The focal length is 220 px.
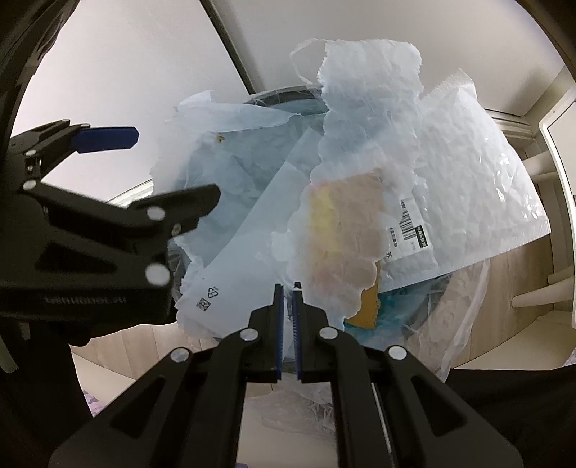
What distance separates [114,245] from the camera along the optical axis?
58mm

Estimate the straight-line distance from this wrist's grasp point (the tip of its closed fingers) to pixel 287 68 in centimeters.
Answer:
30.8

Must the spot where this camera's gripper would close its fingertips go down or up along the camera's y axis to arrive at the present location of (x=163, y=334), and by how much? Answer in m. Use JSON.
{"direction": "down", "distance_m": 0.293}

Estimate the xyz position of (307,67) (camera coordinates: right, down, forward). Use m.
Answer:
(0.029, -0.248, 0.254)

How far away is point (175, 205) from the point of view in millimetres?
92

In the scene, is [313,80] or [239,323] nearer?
[239,323]

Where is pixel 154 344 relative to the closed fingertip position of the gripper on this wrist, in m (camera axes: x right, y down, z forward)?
(-0.469, 0.342, 0.475)

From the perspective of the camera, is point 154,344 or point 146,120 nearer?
point 146,120

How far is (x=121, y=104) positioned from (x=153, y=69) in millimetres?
87

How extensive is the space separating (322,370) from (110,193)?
26.79 inches

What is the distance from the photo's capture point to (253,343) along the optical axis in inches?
2.87

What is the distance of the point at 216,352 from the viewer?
0.217ft

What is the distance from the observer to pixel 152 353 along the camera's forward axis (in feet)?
1.984

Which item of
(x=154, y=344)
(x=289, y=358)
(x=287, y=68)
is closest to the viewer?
(x=289, y=358)

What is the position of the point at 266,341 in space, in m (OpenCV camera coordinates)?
(-0.008, 0.040, 0.078)

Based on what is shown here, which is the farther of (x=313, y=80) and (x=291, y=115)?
(x=313, y=80)

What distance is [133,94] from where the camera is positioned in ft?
0.655

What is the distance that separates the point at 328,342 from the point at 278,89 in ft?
0.574

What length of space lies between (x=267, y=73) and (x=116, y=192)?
516mm

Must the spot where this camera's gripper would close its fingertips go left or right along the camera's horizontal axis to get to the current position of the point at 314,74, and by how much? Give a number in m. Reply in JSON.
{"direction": "right", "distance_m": 0.038}

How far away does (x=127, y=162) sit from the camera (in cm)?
36.5

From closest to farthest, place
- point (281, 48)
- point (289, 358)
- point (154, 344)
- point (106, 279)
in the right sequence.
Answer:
point (106, 279) < point (289, 358) < point (281, 48) < point (154, 344)

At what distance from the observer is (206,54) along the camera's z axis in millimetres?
177

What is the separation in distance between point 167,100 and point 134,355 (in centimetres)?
88.3

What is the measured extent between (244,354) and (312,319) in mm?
33

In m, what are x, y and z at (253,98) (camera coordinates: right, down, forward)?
(-0.028, -0.111, 0.152)

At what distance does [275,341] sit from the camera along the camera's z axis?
0.079 metres
